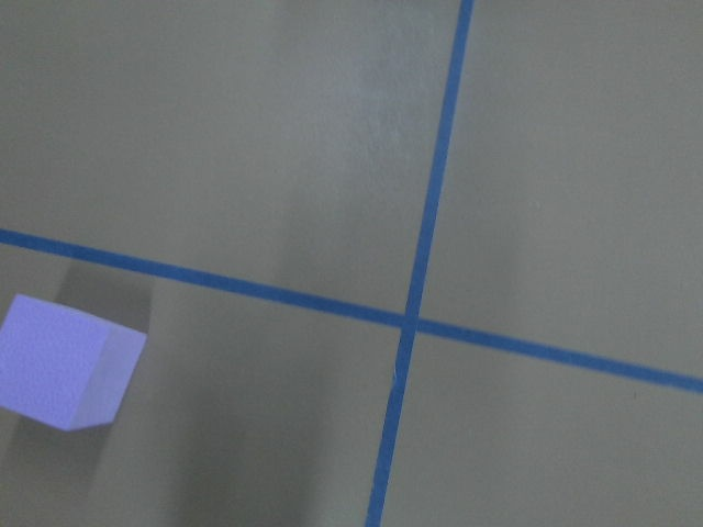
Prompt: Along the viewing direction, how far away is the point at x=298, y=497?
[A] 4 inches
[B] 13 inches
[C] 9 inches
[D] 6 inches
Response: B

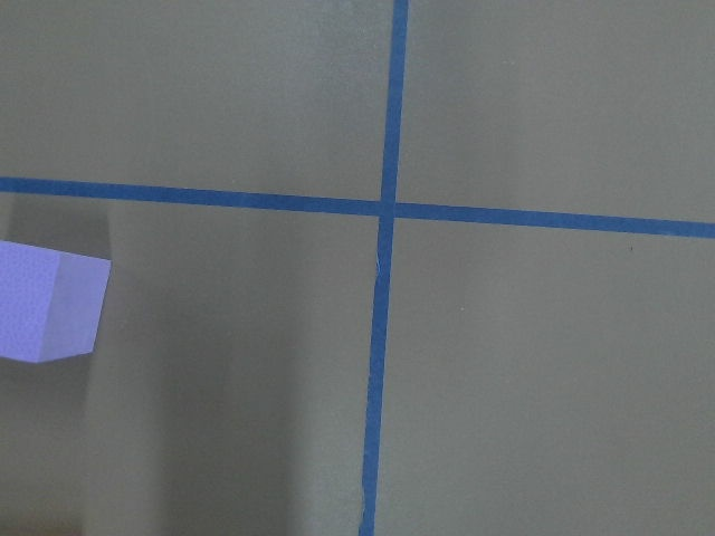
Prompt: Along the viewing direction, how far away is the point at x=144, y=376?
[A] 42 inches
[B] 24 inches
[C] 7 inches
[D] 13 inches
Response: D

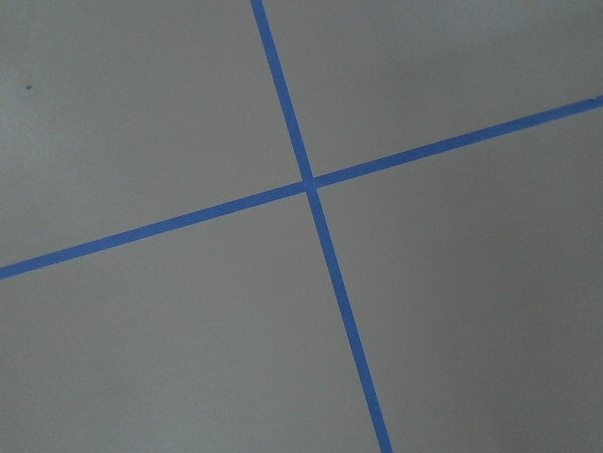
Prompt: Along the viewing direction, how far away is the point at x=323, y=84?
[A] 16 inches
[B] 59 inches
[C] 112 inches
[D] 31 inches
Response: A

